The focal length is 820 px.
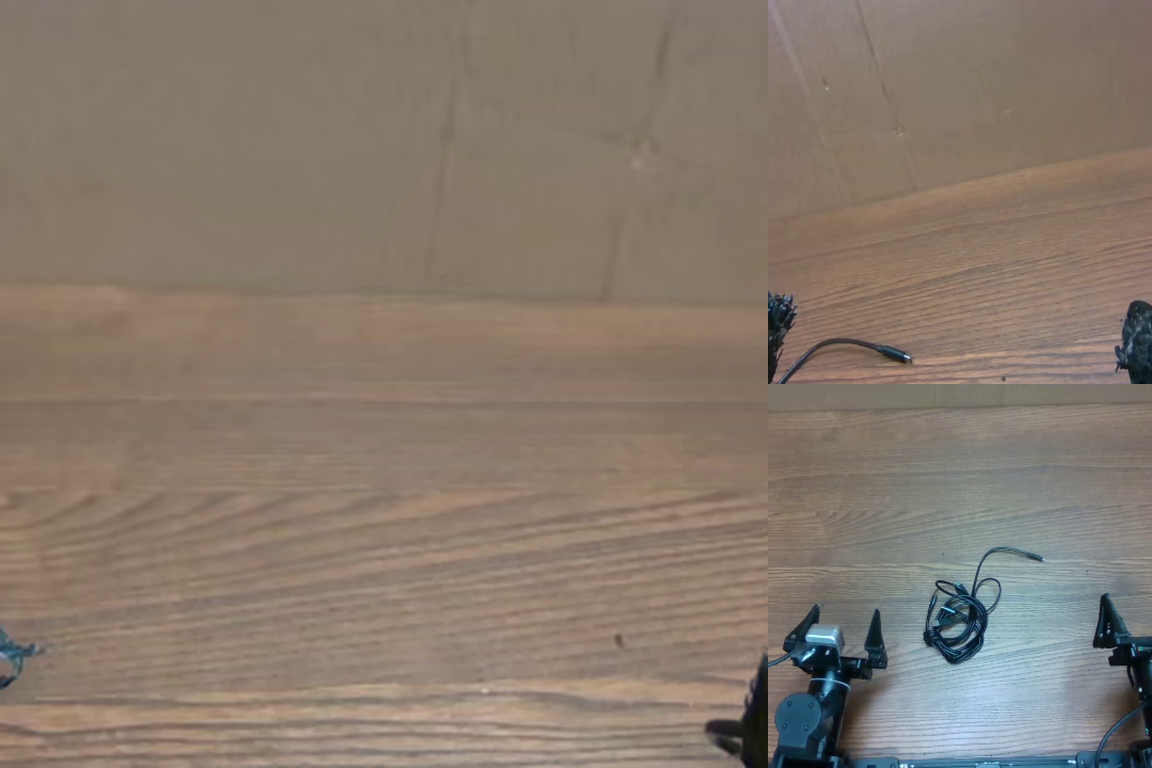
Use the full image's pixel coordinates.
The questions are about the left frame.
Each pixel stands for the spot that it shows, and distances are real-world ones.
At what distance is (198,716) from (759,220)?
573 millimetres

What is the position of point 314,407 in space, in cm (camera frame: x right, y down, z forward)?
(-4.1, 1.4, 47.4)

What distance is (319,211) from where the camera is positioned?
601 millimetres

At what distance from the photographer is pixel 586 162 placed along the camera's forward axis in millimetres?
615

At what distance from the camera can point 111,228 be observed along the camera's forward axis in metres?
0.58

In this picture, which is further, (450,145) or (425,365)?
(450,145)

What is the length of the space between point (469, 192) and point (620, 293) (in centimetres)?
15.6

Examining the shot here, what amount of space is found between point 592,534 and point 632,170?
1.096ft

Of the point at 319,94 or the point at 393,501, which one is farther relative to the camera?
the point at 319,94

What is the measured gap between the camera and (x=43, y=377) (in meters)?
0.48

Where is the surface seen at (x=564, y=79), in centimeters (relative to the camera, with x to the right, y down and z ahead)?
(12.6, -21.3, 58.4)

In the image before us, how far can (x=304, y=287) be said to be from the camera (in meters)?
0.63

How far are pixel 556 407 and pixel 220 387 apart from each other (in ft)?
0.66

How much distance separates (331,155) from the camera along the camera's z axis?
22.99 inches

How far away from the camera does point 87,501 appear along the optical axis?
381 mm

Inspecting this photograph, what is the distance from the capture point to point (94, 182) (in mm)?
569

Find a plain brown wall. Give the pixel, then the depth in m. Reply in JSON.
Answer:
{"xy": [309, 105], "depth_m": 0.566}

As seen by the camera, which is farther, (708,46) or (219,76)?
(708,46)
